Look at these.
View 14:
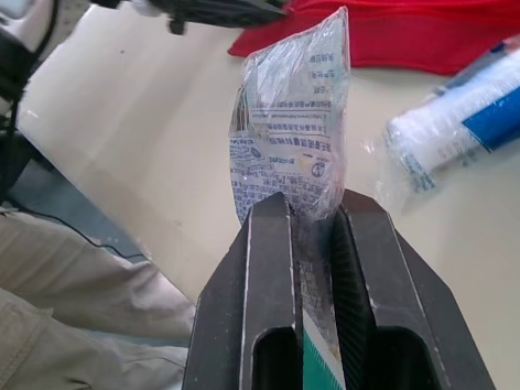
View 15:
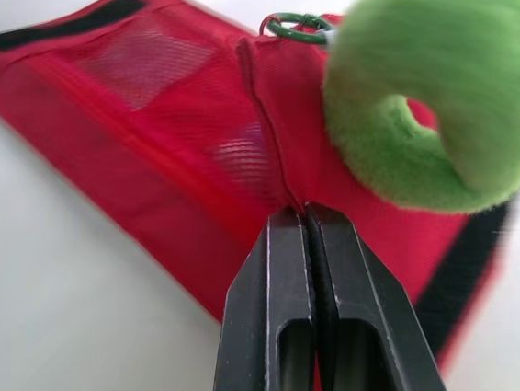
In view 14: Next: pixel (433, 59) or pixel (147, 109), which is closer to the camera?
pixel (433, 59)

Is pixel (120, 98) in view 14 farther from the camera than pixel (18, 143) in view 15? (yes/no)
yes

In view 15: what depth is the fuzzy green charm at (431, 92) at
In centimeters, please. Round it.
8 centimetres

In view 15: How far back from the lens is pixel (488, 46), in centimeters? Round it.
7 centimetres

